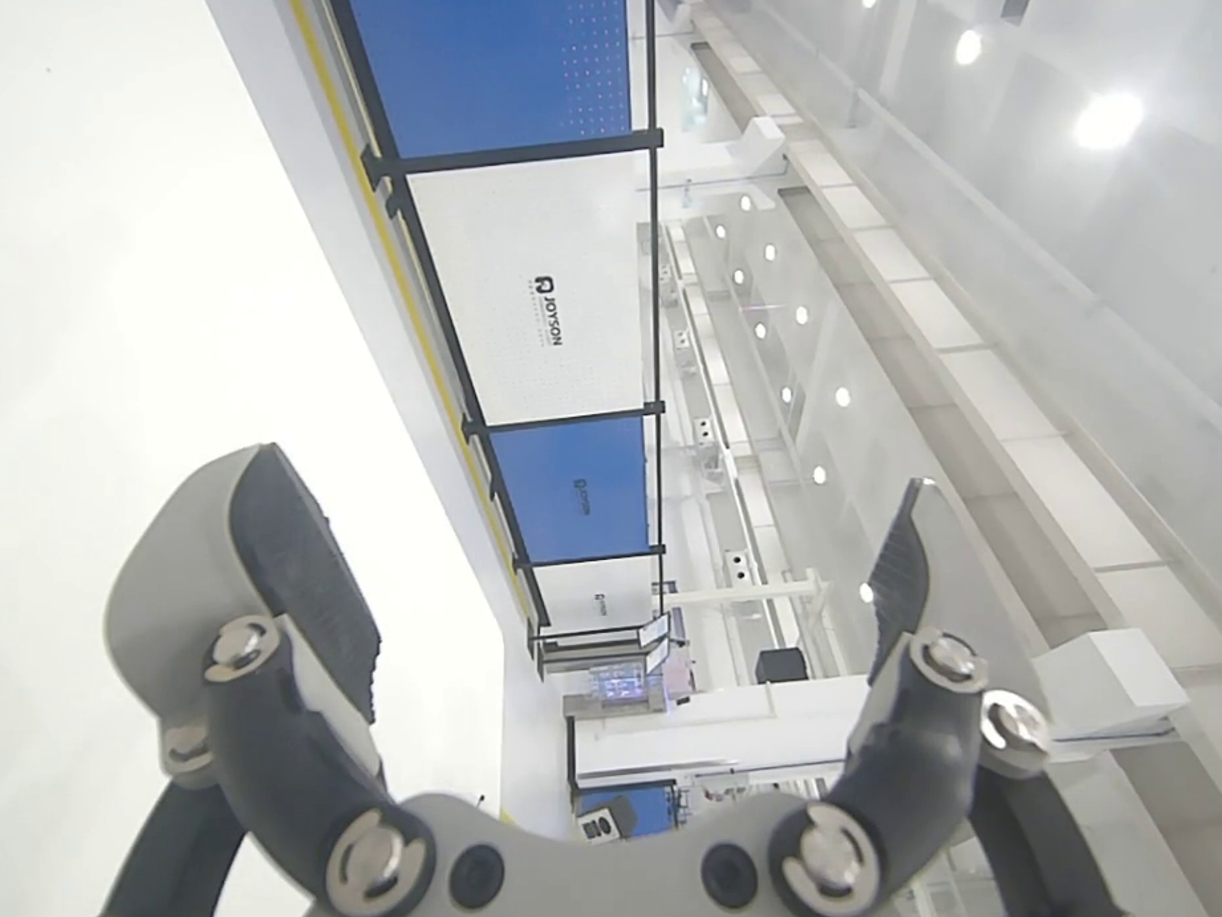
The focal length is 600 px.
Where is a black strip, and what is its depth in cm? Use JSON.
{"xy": [633, 141], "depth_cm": 209.5}
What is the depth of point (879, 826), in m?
0.065
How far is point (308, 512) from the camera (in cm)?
10.5
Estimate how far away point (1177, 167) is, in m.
2.772
